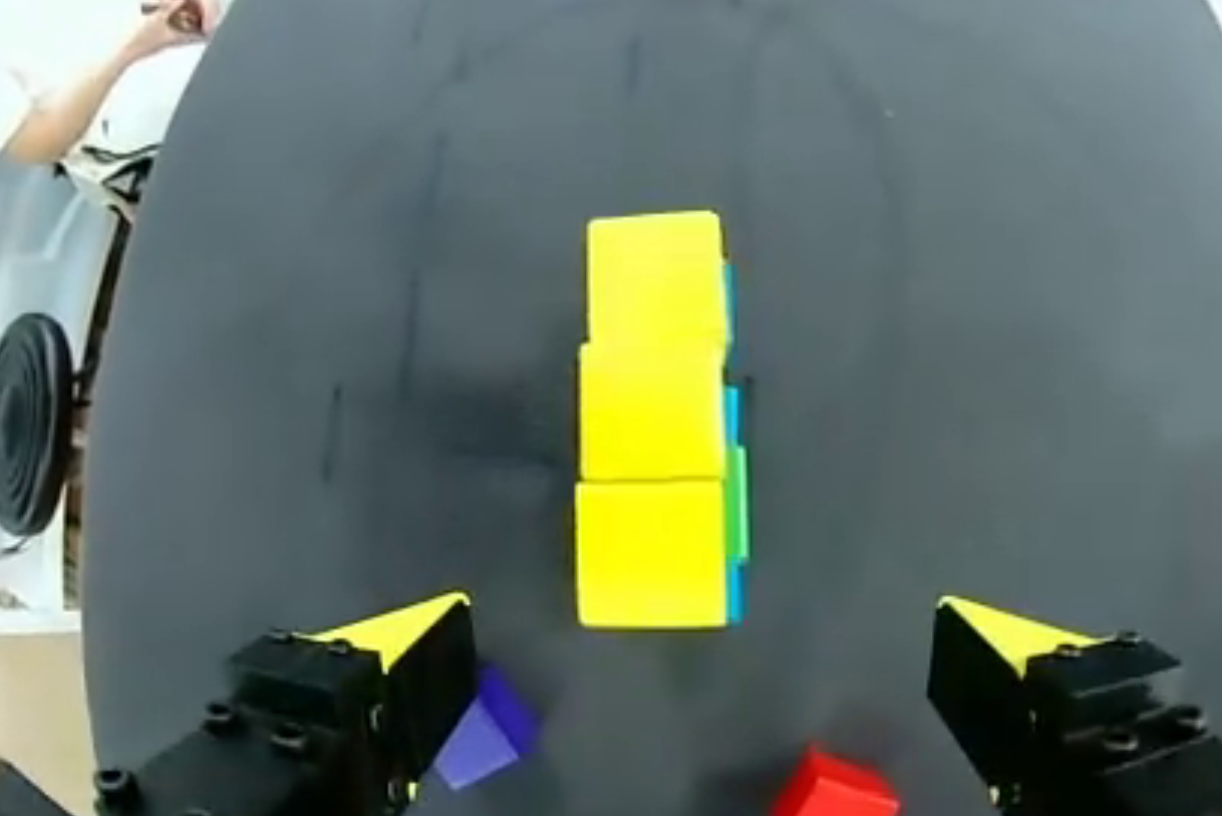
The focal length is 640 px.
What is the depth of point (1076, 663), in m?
0.07
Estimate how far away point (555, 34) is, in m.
0.27
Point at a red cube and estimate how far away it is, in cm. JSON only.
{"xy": [835, 811], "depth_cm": 16.4}
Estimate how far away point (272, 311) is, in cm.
23.8
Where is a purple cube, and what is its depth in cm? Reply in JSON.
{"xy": [495, 736], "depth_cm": 17.3}
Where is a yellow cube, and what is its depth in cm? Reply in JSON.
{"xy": [654, 564], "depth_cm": 12.7}
